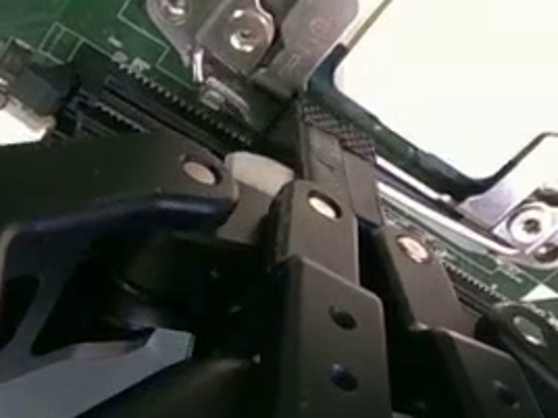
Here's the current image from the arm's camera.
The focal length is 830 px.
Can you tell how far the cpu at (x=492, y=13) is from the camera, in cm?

13.8 cm.

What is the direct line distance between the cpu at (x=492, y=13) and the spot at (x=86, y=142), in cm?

7.2 cm.

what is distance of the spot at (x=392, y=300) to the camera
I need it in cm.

11.6 cm.

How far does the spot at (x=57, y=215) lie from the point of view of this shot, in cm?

9.2 cm.

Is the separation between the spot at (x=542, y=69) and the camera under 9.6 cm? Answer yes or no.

No.

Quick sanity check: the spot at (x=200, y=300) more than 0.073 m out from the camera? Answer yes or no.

Yes.

